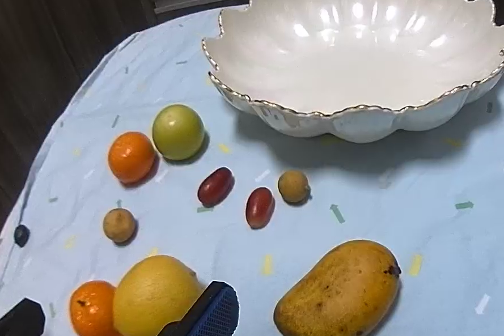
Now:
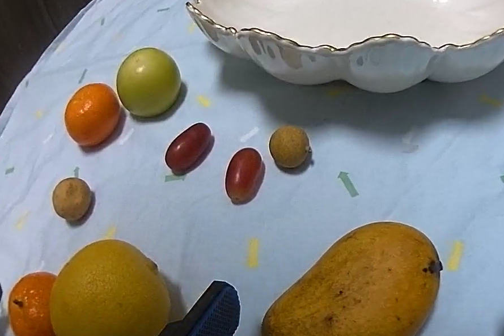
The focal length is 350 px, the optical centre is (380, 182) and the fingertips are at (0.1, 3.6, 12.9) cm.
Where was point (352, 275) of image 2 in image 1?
[335, 275]
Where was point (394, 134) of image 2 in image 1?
[374, 173]
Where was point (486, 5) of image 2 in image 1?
[454, 56]
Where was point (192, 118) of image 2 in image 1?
[216, 163]
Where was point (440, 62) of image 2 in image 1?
[402, 120]
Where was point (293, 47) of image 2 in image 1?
[292, 114]
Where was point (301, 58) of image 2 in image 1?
[298, 121]
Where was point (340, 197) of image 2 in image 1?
[331, 223]
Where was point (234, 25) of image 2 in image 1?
[248, 92]
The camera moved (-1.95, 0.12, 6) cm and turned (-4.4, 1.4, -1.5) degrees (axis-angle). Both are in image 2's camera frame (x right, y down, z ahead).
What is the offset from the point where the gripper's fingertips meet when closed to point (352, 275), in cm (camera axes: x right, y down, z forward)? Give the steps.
In image 1: (335, 275)
Lens distortion: small
Corrected for the turn = (335, 275) rotated by (4.4, -1.4, 1.5) degrees = (325, 246)
Disparity in y = 246 - 275 = -29 px
Pixels from centre = 246 - 182 = 64 px
Depth = (focal length · move down - pixels from centre · move ahead) / disparity = (350 · 0.12 - 64 · 6) / (-29) = (42 - 384) / (-29) = -342 / (-29) = 11.8 cm
Right of the camera = (x - centre x) · depth / focal length = (352 - 380) · 11.8 / 350 = -0.9 cm
Down from the camera = (y - centre y) · depth / focal length = (275 - 182) · 11.8 / 350 = 3.1 cm
Offset = (right, down, depth) - fingertips = (-0.9, 3.1, 11.8) - (0.1, 3.6, 12.9) = (-1.0, -0.5, -1.1) cm
Between the fingers? yes
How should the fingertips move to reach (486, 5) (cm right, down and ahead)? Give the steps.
In image 1: (454, 56)
Lens distortion: too large to triangulate
Estimated depth ≈ 26.9 cm
Right of the camera ≈ 9.3 cm
Down from the camera ≈ -15.6 cm
Offset = (right, down, depth) - fingertips = (9.3, -15.6, 26.9) - (0.1, 3.6, 12.9) = (9.2, -19.2, 14.0) cm
Between the fingers? no
